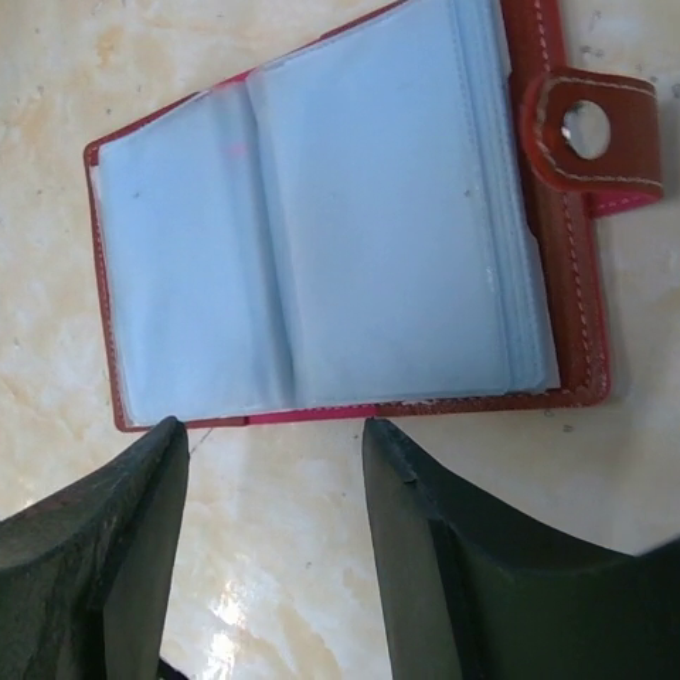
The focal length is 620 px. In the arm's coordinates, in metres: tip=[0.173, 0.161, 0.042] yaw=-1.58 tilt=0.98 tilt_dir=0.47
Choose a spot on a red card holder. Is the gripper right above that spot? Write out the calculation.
Red card holder: pixel (578, 190)
Spot straight below the gripper: (329, 415)
Error right in the image ≈ 0.067 m
Error up in the image ≈ 0.049 m
Image right, in the arm's axes = (cos(yaw), sin(yaw)) = (cos(-1.58), sin(-1.58)) = (-0.009, -1.000)
Image up, in the arm's axes = (-sin(yaw), cos(yaw)) = (1.000, -0.009)
Move = error right * image right + error up * image up = 0.067 * (-0.009, -1.000) + 0.049 * (1.000, -0.009) = (0.048, -0.067) m
New position = tip + move = (0.173, 0.161) + (0.048, -0.067) = (0.221, 0.094) m
Length of the move = sqrt(0.048^2 + (-0.067)^2) = 0.082 m
Lined up (within 0.02 m)? 0.082 >= 0.02, so no
